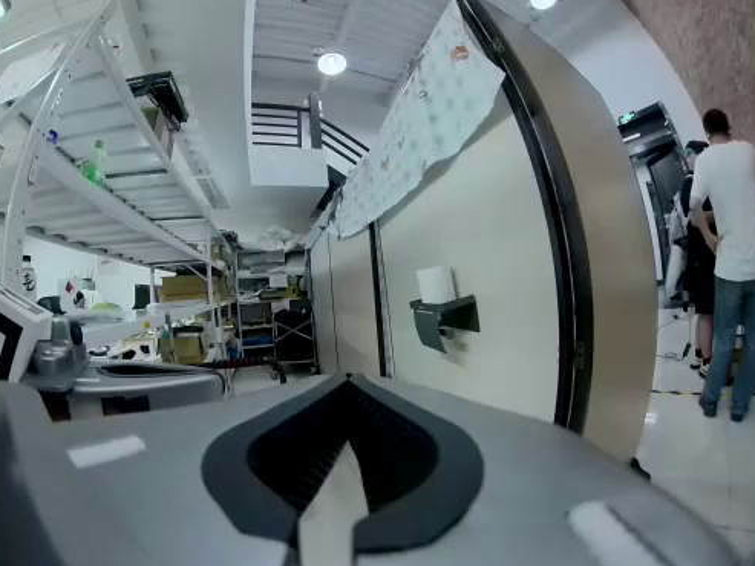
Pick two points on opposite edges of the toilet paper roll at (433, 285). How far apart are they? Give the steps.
Physical size ~ 9.8 cm
Endpoints: (418, 288), (454, 282)
Size in pixels = sqrt((454 - 418)**2 + (288 - 282)**2) = 36 px
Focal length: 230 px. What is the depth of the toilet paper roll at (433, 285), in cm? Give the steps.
Distance = focal length * physical size / size in pixels = 230 * 9.8 / 36 = 62.6 cm
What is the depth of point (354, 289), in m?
1.473
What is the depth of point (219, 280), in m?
2.472
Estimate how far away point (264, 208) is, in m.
3.476
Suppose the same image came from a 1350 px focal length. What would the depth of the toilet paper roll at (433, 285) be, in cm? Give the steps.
Distance = focal length * physical size / size in pixels = 1350 * 9.8 / 36 = 367.5 cm
